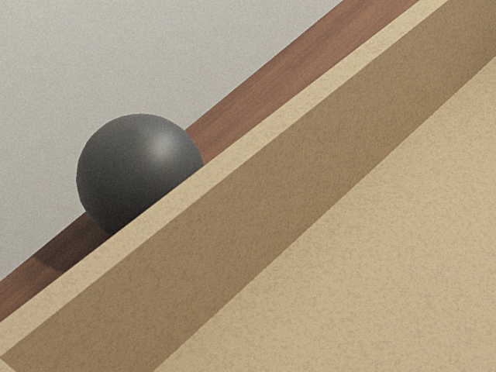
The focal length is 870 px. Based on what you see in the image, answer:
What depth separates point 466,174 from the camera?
42.7 centimetres

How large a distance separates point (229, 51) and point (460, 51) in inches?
24.34

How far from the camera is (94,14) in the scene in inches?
32.22

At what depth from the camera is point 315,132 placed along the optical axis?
14.23 inches

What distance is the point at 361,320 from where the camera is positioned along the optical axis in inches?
14.25

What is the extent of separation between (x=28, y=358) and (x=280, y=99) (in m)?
0.24

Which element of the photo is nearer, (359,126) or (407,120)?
(359,126)

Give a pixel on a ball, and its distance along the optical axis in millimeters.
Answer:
(132,167), 359 millimeters

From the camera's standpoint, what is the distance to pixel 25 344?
0.27m

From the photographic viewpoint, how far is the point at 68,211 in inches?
35.94

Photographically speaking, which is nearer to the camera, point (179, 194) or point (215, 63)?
point (179, 194)

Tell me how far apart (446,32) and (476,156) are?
0.06 meters

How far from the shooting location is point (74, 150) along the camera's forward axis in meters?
0.88

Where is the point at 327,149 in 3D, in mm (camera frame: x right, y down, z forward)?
(34, -16, 378)

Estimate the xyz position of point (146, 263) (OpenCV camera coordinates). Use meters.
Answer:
(-0.035, 0.027, 0.303)

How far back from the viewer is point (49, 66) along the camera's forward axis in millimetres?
796

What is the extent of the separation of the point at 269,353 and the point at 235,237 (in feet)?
0.16

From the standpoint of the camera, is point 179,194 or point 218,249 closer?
point 179,194
